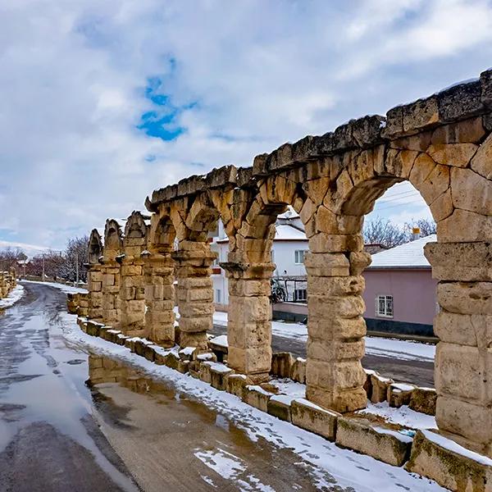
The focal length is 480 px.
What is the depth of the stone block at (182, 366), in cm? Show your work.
Opposite edges: (183, 360), (183, 373)
Actual size: about 27.2 cm
Apparent size = 373 - 360 = 13 px
Depth = focal length * actual size / apparent size = 480 * 27.2 / 13 = 1004.3 cm
